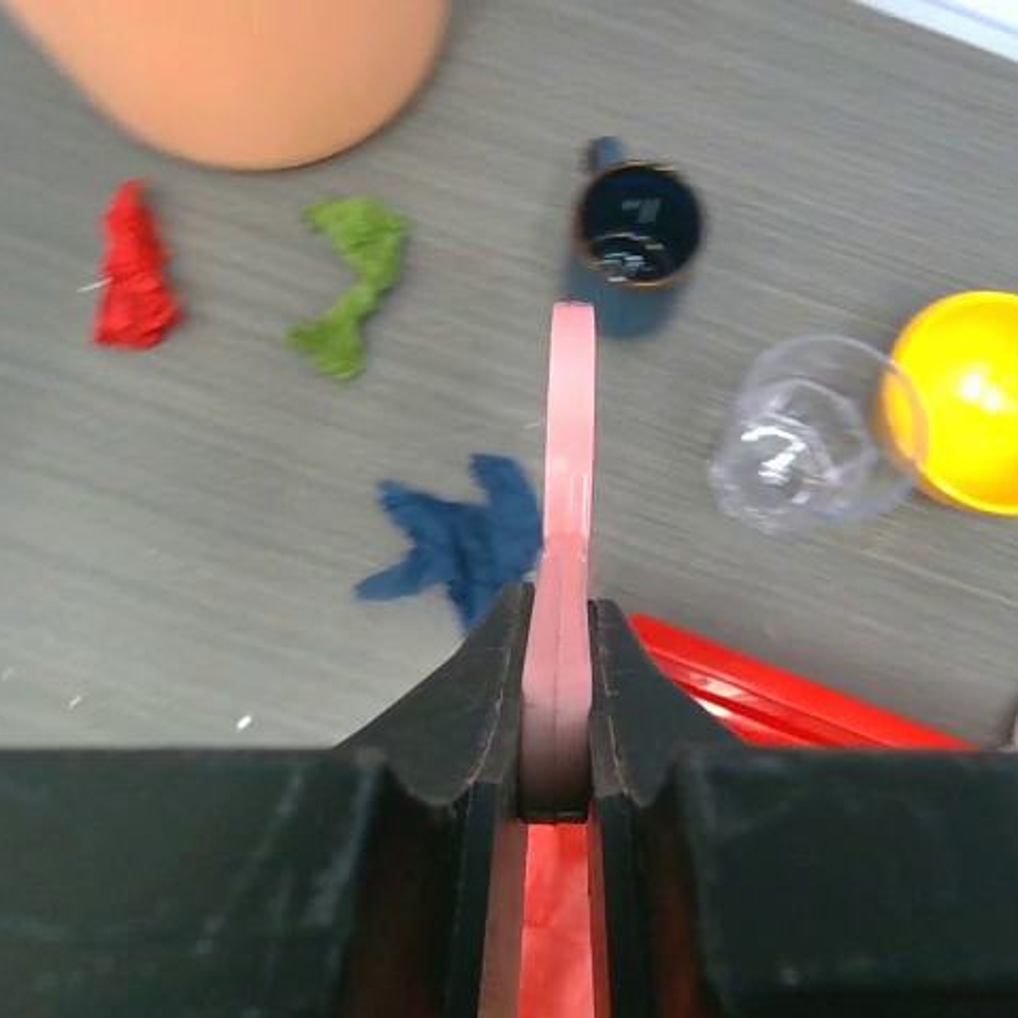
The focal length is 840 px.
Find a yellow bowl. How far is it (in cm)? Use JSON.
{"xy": [1008, 378], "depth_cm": 43.5}
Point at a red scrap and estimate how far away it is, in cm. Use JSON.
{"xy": [137, 309], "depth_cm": 41.3}
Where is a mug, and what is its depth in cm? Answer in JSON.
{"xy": [639, 214], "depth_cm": 41.3}
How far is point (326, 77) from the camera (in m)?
0.39
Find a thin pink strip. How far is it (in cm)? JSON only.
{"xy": [554, 744], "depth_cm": 10.4}
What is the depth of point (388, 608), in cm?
41.3
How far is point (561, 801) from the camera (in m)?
0.11
